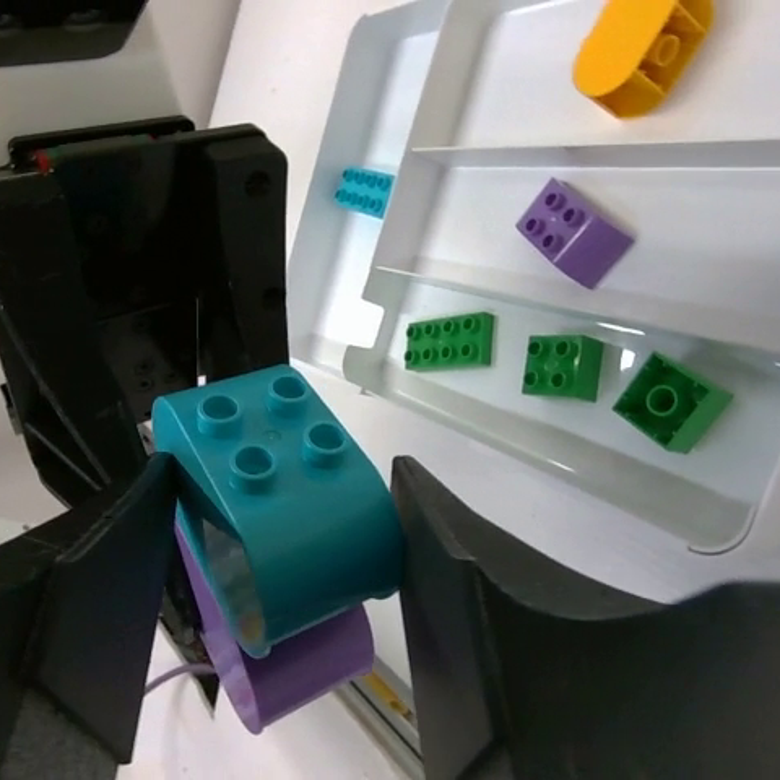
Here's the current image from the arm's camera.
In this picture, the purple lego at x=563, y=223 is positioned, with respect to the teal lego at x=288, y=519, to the right.
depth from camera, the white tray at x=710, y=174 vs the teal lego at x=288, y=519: farther
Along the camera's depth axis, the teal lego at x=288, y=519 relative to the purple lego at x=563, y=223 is closer.
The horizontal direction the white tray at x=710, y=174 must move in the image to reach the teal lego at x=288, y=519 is left.
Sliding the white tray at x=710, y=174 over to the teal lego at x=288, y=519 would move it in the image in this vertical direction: down.
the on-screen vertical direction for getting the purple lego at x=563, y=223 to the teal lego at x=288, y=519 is down
